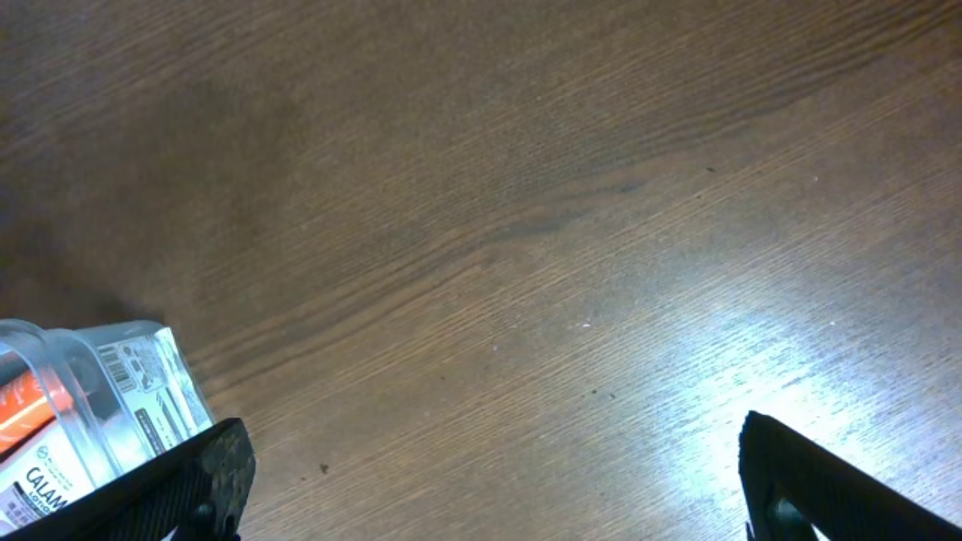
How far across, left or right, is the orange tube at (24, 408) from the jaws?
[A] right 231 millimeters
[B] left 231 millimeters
B
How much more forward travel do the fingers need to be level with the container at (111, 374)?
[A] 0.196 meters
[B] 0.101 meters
B
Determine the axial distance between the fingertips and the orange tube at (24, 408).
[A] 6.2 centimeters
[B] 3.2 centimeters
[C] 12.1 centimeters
C
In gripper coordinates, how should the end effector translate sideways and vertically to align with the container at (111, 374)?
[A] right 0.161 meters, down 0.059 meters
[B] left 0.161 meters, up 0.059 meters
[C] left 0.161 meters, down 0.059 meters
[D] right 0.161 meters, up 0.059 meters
C
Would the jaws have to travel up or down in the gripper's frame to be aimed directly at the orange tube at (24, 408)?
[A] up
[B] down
B
